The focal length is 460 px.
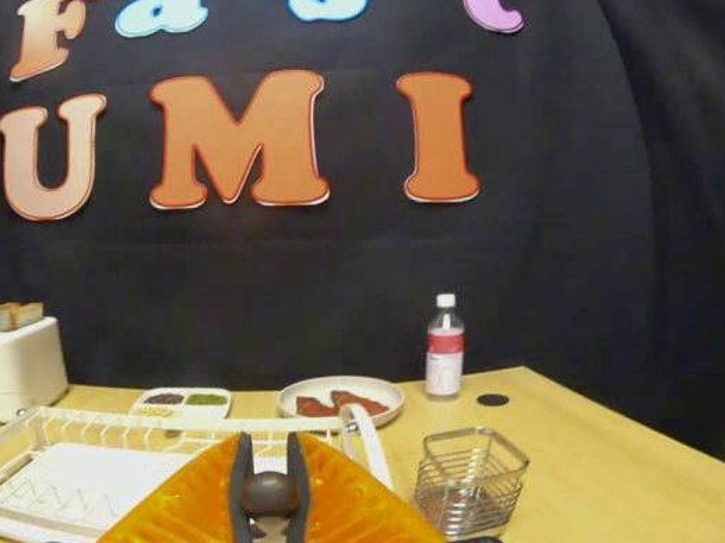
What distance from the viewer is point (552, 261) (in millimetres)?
888

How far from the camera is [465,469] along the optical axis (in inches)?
15.59

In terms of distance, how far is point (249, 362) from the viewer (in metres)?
0.825

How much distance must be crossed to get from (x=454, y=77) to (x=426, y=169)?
241 millimetres

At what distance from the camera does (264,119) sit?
31.69 inches

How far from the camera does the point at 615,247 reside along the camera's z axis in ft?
2.917

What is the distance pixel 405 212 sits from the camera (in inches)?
33.46

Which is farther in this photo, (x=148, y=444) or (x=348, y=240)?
(x=348, y=240)

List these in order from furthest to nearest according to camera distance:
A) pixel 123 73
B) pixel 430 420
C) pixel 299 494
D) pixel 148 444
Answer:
pixel 123 73 > pixel 430 420 > pixel 148 444 > pixel 299 494

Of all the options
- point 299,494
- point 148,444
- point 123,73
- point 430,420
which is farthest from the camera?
point 123,73

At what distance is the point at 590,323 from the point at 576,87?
0.581 m

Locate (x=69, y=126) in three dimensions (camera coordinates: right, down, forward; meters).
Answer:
(-0.590, -0.344, 0.753)

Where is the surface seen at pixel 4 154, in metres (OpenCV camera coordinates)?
(-0.759, -0.290, 0.734)

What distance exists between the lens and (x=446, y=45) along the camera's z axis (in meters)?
0.848

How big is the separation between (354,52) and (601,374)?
942mm

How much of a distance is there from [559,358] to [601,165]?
1.546ft

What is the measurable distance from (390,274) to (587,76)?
0.697 metres

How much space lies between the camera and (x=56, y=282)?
0.771 m

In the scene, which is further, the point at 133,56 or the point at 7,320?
the point at 133,56

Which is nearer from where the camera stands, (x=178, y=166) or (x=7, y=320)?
(x=7, y=320)

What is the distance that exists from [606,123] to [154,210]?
3.244 feet

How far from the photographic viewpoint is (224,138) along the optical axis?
797mm

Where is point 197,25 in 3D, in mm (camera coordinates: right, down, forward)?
(-319, -592, 780)
